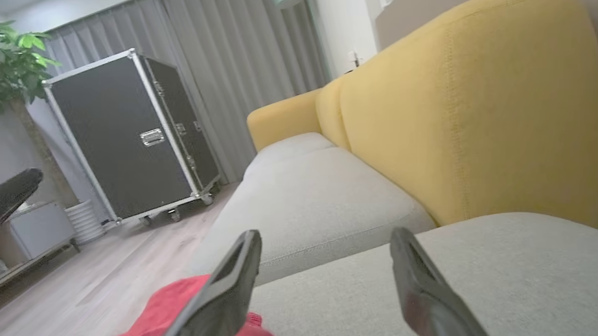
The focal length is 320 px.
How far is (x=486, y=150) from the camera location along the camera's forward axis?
543 mm

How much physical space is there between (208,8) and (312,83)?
4.145 feet

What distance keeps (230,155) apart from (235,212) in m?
2.848

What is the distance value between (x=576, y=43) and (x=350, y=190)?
20.05 inches

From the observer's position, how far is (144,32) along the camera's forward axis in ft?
11.607

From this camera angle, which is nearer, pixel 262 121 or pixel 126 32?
pixel 262 121

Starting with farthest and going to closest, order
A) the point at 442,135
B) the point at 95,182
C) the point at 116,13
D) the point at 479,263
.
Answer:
the point at 116,13, the point at 95,182, the point at 442,135, the point at 479,263

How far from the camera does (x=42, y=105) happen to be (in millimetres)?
3395

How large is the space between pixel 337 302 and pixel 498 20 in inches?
20.15

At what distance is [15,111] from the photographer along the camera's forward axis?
2967 millimetres

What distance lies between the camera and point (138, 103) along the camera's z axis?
252.2cm

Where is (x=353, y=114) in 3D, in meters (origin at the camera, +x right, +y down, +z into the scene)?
(0.226, -0.218, 1.349)

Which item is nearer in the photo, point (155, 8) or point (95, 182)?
point (95, 182)

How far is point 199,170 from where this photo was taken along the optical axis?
9.573 ft

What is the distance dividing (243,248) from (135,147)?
2.764 m

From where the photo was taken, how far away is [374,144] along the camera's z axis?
1.064 m

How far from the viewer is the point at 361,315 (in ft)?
0.991

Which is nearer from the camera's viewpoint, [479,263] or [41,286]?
[479,263]

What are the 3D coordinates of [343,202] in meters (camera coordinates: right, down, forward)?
(0.103, 0.079, 0.725)

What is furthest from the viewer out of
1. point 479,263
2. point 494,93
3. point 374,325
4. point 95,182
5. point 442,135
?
point 95,182

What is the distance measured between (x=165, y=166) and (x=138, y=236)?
0.615 m

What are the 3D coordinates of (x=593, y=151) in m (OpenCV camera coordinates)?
(0.537, -0.033, 0.546)

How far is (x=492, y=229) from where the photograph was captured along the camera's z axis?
0.408 meters
